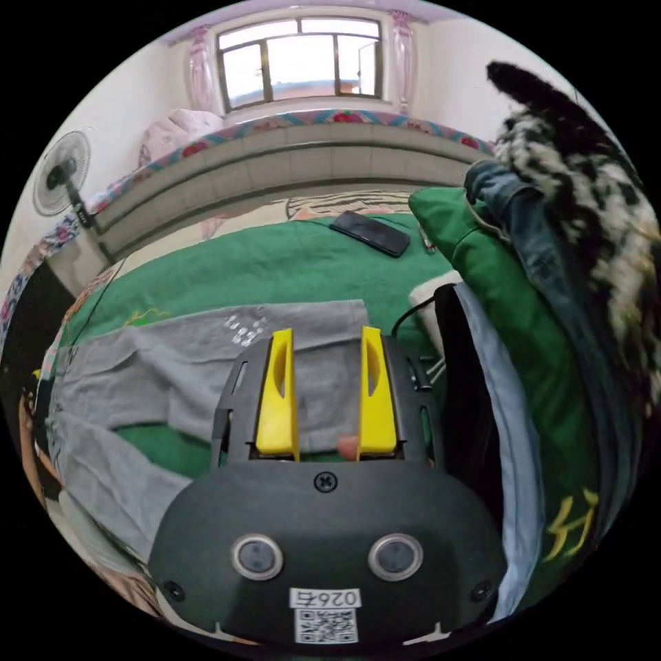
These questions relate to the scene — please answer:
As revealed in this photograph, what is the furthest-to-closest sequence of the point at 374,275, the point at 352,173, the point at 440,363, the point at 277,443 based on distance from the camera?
the point at 352,173 > the point at 374,275 > the point at 440,363 > the point at 277,443

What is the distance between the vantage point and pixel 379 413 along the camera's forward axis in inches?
2.74

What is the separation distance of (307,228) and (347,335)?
0.251 meters

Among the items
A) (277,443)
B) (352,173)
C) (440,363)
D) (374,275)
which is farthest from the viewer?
(352,173)

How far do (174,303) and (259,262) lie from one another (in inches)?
7.32

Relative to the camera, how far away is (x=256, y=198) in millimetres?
791

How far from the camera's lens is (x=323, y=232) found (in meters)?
0.342

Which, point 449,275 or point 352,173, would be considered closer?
point 449,275

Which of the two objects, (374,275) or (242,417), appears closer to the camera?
(242,417)

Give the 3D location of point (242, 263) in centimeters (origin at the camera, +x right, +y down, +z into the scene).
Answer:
(-16.7, -13.3, 31.7)

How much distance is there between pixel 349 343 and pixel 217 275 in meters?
0.274

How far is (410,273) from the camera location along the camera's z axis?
0.292 meters

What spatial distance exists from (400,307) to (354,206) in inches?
13.74

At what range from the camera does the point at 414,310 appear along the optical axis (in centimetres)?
22.5

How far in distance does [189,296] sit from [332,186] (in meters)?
0.881

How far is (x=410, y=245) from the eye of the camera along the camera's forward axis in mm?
328

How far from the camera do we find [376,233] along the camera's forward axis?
0.332 metres

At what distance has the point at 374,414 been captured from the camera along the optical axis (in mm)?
69

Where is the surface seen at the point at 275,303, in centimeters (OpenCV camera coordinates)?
(-8.5, -4.7, 27.0)

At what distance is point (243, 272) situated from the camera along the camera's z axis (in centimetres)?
30.7

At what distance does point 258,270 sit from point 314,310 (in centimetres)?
13.7

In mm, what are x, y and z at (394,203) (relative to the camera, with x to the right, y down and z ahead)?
(170, -368, 447)
